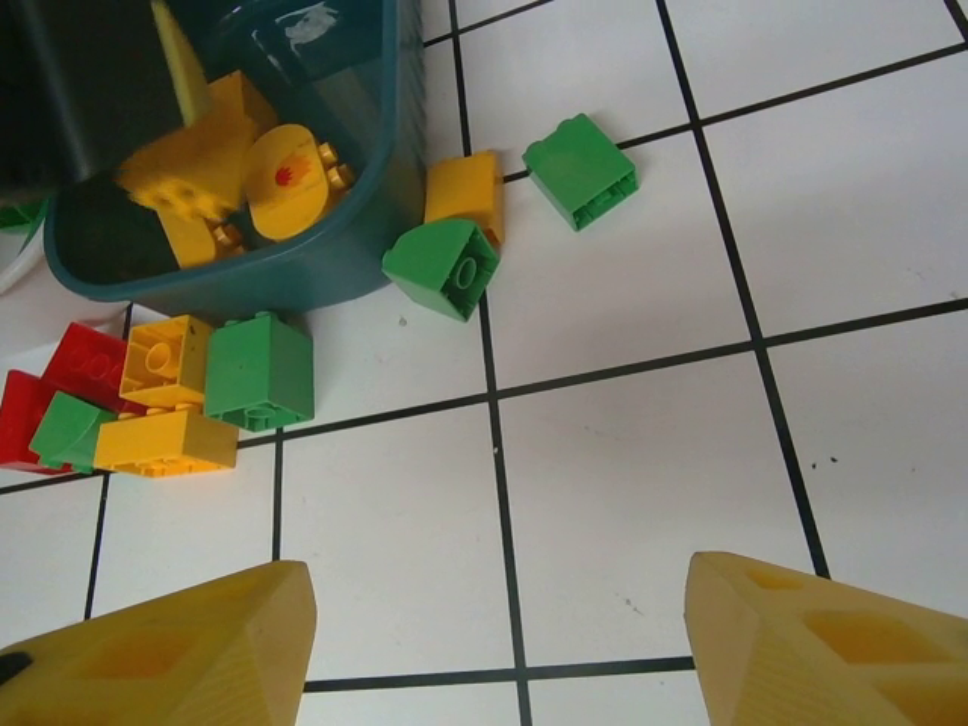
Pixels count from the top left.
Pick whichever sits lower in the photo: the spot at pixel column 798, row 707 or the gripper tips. the spot at pixel column 798, row 707
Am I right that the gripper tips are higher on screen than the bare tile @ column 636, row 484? no
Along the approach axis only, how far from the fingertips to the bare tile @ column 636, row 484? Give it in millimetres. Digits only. 102
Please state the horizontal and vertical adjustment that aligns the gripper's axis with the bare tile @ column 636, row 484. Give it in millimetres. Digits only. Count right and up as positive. (51, -57)
